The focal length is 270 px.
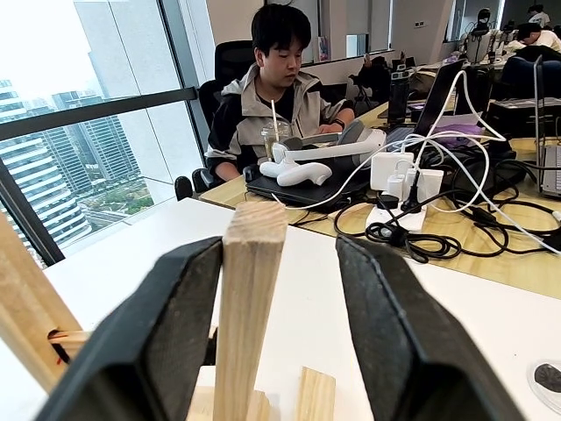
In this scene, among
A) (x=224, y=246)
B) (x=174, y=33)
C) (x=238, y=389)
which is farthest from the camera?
(x=174, y=33)

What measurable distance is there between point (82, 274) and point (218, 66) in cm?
110.8

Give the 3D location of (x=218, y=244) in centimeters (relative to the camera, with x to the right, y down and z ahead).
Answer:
(-2.2, 0.7, 9.5)

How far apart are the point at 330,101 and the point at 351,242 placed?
51.24 inches

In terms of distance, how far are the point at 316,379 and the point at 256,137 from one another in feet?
3.366

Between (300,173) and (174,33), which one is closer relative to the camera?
(300,173)

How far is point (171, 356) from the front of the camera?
6.2 cm

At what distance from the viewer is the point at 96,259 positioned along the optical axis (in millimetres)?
528

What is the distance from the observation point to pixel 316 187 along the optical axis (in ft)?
2.108

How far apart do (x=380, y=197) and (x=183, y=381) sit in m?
0.507

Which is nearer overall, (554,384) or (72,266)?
(554,384)

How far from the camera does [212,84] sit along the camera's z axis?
127.1 cm

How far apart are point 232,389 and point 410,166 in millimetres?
517

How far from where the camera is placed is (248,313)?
10.8 centimetres

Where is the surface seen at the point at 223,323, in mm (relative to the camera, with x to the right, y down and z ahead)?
(-23, 40, 110)

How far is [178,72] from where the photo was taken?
1.704 metres

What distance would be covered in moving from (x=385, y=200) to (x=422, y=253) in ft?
0.437

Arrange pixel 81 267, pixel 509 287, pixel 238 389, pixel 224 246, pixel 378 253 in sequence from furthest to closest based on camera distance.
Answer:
pixel 81 267 → pixel 509 287 → pixel 238 389 → pixel 224 246 → pixel 378 253

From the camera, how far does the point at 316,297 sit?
1.213ft

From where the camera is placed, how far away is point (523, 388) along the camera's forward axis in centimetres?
24.2

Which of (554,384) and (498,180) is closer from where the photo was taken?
(554,384)

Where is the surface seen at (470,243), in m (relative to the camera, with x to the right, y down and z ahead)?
(0.313, 0.029, 0.439)

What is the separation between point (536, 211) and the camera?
1.604 ft
